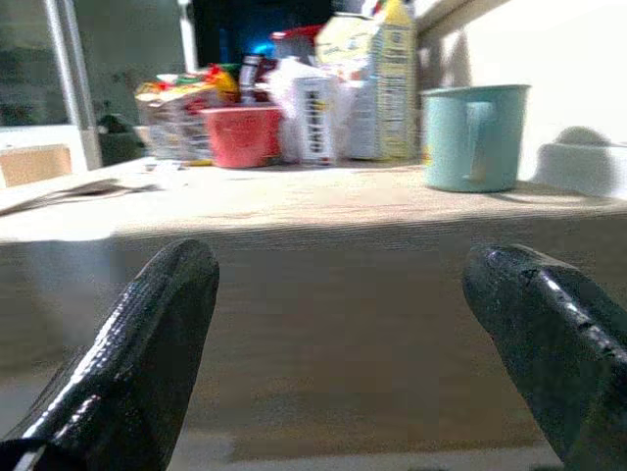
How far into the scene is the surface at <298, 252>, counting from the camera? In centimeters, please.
23.2 cm
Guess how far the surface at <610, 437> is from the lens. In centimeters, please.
5.8 cm
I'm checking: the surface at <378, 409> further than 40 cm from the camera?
no
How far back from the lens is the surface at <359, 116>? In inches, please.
20.9 in
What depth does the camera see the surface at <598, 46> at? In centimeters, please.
27.2 cm
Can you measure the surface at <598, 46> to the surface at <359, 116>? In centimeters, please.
29.4 cm
